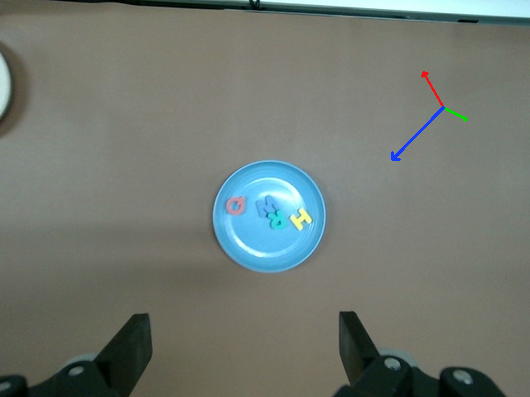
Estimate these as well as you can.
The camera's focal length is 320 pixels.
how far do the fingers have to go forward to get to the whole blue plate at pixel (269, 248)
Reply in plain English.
The gripper's remaining advance to be level with the whole blue plate at pixel (269, 248) is 16.2 inches.
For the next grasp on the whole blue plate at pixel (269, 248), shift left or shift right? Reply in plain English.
From the hand's current position, the whole blue plate at pixel (269, 248) is to the right.
